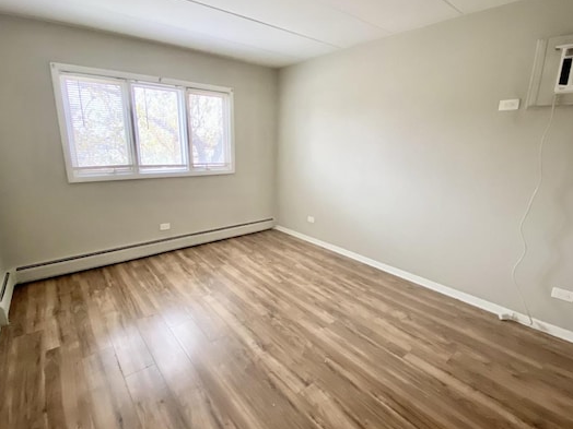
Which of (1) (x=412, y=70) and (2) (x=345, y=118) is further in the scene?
(2) (x=345, y=118)

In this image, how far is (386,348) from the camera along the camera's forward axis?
6.86ft

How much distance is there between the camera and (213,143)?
389cm

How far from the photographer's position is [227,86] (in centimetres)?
383

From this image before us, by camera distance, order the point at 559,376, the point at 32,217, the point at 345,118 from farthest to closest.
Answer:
the point at 345,118 > the point at 32,217 > the point at 559,376

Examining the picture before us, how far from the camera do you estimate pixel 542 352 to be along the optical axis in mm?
2205

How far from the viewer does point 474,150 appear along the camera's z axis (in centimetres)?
263

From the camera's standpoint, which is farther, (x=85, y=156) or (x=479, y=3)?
(x=85, y=156)

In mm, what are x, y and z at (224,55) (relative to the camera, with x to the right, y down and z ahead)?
(-830, -2099, 3597)

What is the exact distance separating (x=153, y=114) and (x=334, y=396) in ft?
11.1

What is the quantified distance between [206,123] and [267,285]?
2.36 m

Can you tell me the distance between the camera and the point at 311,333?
2194mm

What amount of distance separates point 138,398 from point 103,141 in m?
2.62

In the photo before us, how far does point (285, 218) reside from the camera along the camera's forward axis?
15.4ft

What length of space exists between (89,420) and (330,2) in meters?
3.21

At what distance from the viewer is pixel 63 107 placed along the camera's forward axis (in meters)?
2.62

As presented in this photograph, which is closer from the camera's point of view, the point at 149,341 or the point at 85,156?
the point at 149,341

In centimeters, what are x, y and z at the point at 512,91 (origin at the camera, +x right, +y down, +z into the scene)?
(178, -99, 240)

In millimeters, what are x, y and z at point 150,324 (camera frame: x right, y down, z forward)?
(-1111, 892, 2167)

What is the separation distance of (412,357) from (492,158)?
1786 mm

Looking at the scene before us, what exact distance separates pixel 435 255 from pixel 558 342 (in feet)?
3.36

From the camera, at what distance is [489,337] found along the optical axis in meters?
2.32

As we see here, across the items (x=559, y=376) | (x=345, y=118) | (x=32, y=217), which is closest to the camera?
(x=559, y=376)
